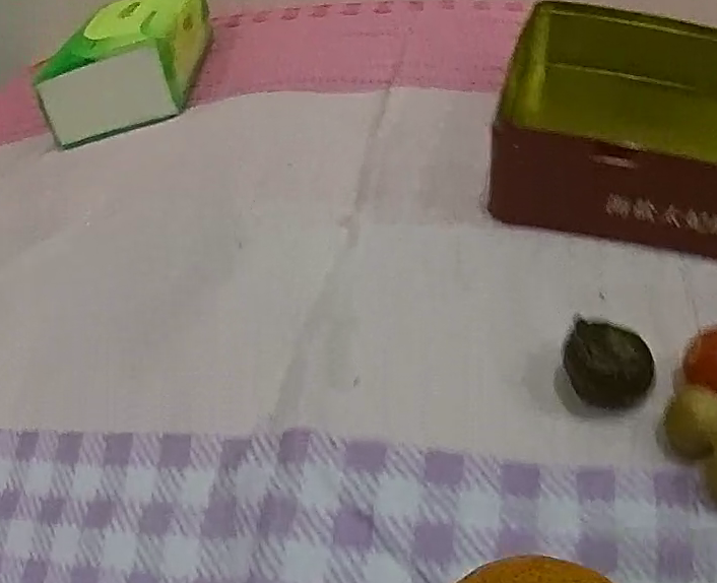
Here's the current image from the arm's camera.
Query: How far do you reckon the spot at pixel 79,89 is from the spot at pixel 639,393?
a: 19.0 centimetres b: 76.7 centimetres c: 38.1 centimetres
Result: c
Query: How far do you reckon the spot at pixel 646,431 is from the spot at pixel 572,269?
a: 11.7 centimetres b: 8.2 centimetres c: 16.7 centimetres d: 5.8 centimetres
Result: b
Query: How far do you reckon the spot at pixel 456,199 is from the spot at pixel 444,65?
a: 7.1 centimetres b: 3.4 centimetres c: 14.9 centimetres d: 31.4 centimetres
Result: c
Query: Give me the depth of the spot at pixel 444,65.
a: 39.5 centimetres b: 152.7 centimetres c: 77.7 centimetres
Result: a
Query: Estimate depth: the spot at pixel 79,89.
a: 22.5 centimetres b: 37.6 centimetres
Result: b
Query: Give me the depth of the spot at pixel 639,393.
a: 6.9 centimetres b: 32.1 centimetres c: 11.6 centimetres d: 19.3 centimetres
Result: d
